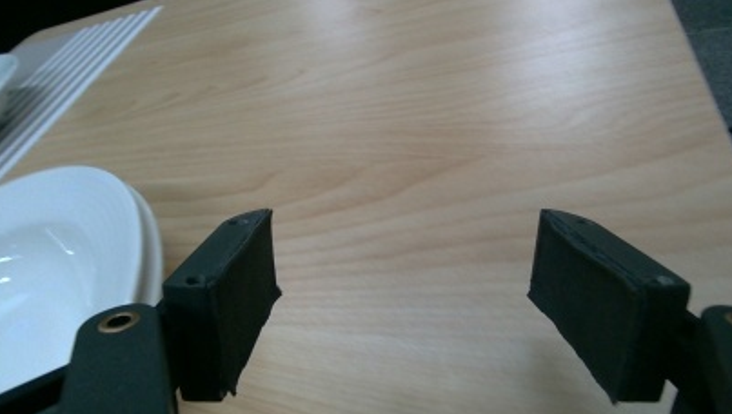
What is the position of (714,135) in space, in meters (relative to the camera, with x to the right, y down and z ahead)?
(0.134, -0.028, 0.149)

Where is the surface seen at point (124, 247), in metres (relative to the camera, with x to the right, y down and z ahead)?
(-0.092, 0.016, 0.150)

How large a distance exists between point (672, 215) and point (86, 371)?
0.555ft

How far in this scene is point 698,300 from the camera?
11.8 cm

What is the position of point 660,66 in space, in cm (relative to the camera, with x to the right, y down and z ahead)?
(13.5, -6.5, 17.9)

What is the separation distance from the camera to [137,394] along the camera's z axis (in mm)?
51

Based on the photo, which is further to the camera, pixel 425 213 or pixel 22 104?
pixel 22 104

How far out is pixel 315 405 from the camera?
13.7 centimetres

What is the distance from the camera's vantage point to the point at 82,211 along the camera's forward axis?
17.3 cm

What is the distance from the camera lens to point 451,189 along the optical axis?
175 mm

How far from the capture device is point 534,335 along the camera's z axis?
12.8 cm

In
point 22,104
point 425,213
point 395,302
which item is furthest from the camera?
point 22,104

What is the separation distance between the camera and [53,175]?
0.189 meters

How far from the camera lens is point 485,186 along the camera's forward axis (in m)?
0.170

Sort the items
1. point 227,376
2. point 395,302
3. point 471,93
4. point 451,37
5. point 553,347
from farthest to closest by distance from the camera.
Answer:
point 451,37
point 471,93
point 395,302
point 553,347
point 227,376

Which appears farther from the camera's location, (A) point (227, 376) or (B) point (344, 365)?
(B) point (344, 365)

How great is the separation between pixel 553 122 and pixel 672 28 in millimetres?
82

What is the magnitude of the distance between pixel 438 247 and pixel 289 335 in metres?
0.069

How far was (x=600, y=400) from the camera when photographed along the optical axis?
0.366 feet

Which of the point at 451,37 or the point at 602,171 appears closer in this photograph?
the point at 602,171

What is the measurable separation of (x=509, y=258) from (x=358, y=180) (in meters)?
0.083

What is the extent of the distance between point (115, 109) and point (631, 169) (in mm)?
384

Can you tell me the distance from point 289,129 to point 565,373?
192 mm
